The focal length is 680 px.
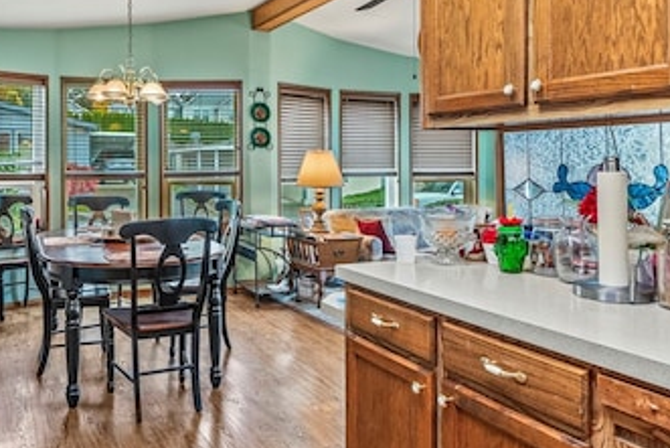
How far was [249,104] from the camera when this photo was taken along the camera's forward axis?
21.2 feet

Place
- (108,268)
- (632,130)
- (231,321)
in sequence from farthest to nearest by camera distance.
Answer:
(231,321) > (108,268) > (632,130)

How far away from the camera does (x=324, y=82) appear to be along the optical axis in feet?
23.3

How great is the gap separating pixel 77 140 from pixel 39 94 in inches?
21.1

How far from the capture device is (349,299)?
2.23 meters

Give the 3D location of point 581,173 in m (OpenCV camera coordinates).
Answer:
(0.78, -0.17, 2.34)

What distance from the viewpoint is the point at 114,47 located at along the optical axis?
5.93m

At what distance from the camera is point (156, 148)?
20.2 ft

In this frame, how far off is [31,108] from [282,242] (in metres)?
2.71

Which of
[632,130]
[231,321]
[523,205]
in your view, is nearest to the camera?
[632,130]

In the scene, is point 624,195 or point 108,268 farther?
point 108,268

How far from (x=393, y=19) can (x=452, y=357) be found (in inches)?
202

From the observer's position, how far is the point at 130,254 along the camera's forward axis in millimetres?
3269

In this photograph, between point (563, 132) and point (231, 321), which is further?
point (231, 321)

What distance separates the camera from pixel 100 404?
3.37 metres

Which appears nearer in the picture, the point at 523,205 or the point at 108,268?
the point at 523,205

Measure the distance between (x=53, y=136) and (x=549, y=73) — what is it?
4.94 metres

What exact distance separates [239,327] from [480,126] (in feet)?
10.6

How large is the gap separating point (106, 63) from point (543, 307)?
17.1 ft

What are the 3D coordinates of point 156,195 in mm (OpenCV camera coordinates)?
(-1684, -266, 6199)

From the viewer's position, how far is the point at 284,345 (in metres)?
4.65

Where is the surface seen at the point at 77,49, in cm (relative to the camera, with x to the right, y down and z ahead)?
(-233, -158, 577)

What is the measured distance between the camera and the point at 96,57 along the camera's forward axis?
585cm
